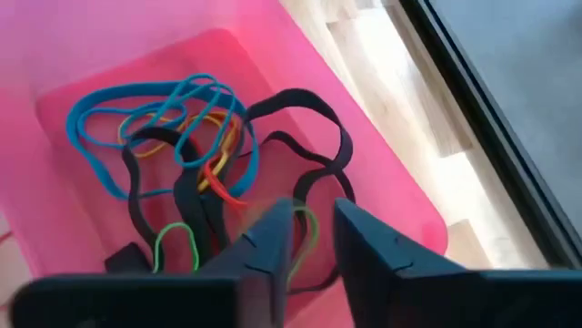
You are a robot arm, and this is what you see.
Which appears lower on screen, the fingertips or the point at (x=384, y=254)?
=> The point at (x=384, y=254)
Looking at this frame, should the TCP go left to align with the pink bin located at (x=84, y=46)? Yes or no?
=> Yes
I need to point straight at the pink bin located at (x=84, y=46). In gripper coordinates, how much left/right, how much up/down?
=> 15.9 cm to the left and 6.0 cm up
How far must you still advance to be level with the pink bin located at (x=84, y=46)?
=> 13.0 cm
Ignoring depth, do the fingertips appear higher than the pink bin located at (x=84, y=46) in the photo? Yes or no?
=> No
